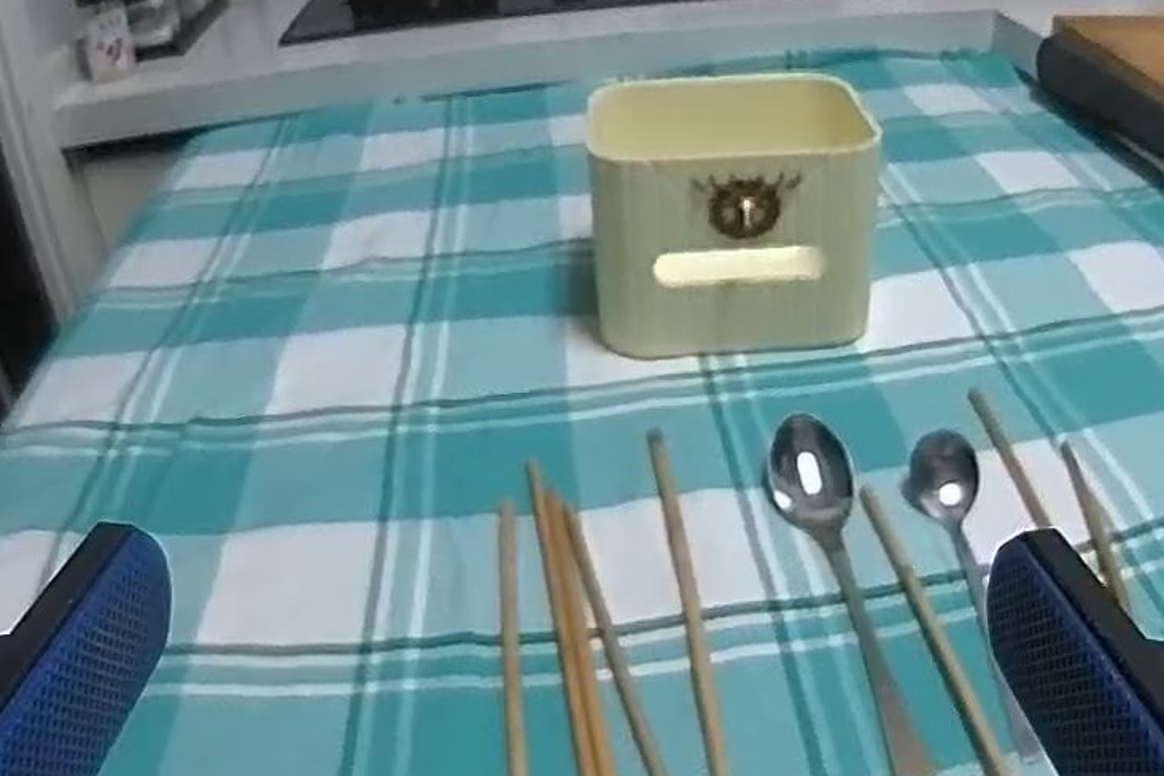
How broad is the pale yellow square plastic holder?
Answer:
15.3 cm.
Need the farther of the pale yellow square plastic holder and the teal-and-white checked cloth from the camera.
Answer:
The teal-and-white checked cloth.
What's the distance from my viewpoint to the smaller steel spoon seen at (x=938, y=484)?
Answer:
42.3 cm.
